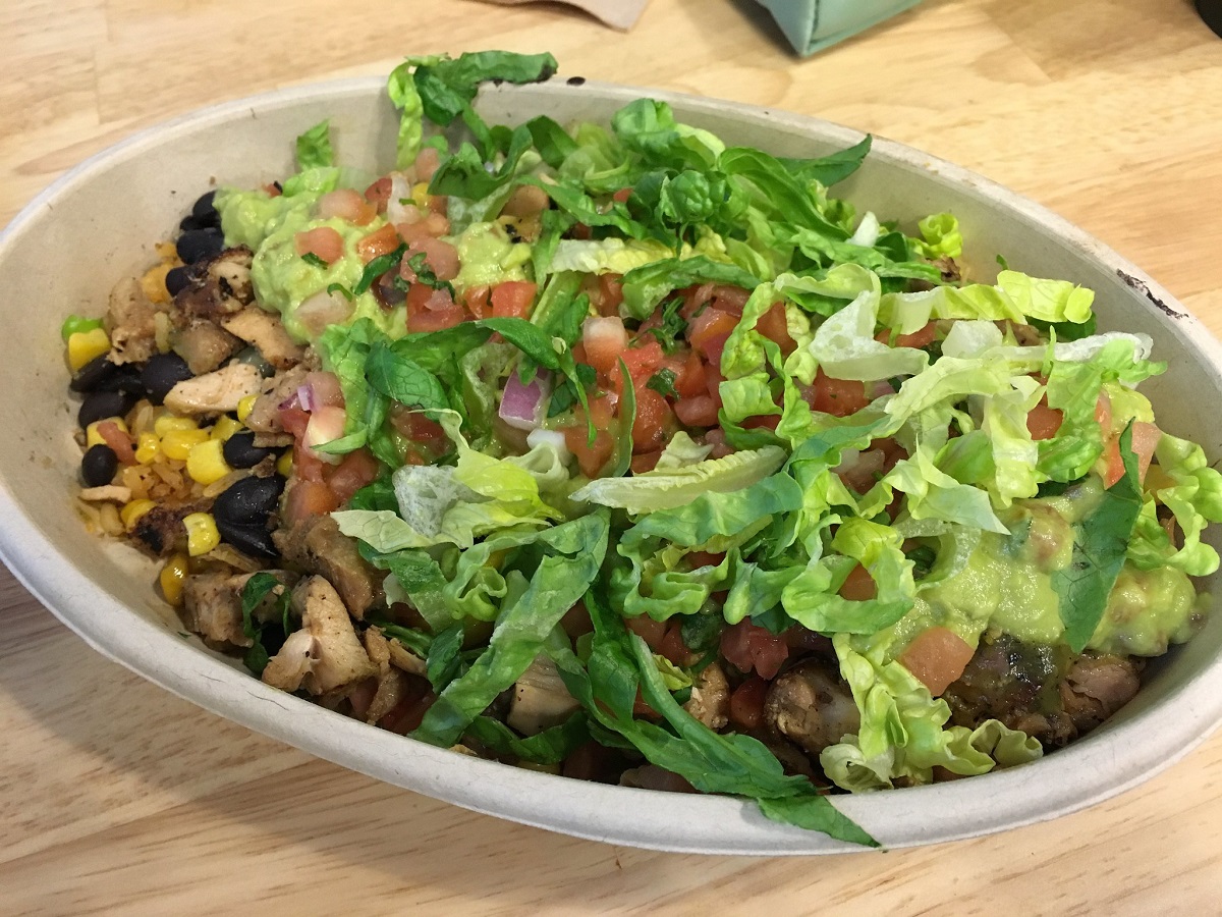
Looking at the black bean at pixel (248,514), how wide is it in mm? That'd be about 10 mm.
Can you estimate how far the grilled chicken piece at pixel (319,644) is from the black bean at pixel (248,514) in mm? Straight line: 34 mm.
